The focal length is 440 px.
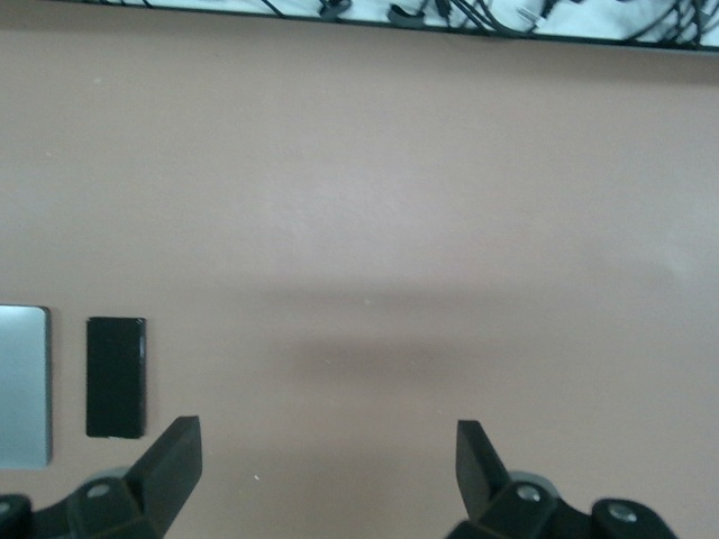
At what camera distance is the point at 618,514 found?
0.310 feet

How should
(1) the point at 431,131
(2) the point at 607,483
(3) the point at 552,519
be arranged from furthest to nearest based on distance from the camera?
(2) the point at 607,483
(1) the point at 431,131
(3) the point at 552,519

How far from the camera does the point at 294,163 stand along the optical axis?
545 millimetres

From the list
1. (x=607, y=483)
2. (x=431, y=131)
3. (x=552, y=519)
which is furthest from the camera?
(x=607, y=483)

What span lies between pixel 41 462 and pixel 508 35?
80.6 cm

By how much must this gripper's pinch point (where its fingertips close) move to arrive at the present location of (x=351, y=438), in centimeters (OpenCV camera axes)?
(-0.4, 16.1, 40.9)

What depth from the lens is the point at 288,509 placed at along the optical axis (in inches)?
22.75

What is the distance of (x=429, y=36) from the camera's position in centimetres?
53.8

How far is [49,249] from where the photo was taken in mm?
545

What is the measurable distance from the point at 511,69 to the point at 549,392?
0.422 metres

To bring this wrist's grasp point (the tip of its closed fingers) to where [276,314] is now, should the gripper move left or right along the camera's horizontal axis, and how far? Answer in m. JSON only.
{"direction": "left", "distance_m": 0.099}

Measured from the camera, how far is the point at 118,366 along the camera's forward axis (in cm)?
55.1

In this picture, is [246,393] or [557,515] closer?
[557,515]

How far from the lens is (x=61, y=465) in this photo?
0.566 metres

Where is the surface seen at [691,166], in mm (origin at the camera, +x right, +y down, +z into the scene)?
(427, -136, 558)

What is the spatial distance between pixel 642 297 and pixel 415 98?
1.294ft

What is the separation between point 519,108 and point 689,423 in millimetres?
481

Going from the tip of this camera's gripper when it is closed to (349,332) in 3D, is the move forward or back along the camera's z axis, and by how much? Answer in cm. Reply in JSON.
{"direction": "forward", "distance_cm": 40.0}

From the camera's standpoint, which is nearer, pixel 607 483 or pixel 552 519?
pixel 552 519

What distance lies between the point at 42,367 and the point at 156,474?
0.559 metres

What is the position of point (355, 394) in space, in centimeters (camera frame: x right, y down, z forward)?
(-0.9, 16.2, 56.9)

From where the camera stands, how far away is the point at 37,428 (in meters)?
0.553

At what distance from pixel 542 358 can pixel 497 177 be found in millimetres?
245

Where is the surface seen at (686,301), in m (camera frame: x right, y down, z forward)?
(0.430, 0.040, 0.571)

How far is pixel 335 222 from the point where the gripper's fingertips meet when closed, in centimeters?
40.8

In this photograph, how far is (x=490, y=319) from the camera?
567 millimetres

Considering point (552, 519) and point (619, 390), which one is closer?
point (552, 519)
